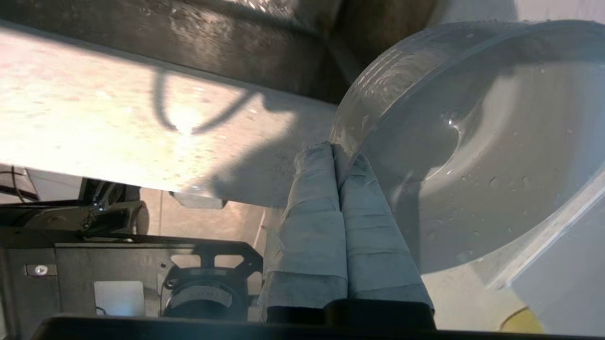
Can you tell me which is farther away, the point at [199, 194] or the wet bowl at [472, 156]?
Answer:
The point at [199, 194]
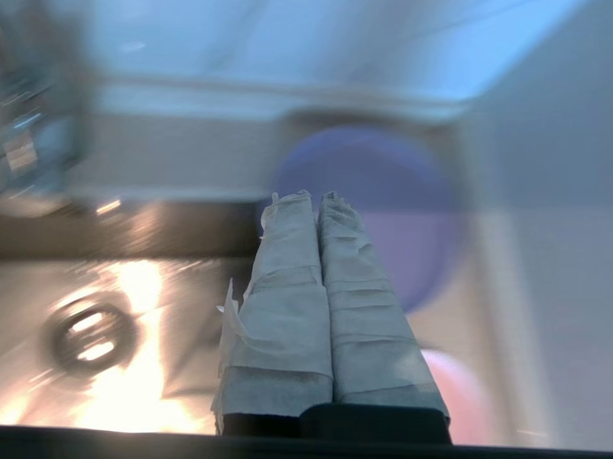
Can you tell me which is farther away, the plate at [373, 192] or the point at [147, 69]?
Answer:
The plate at [373, 192]
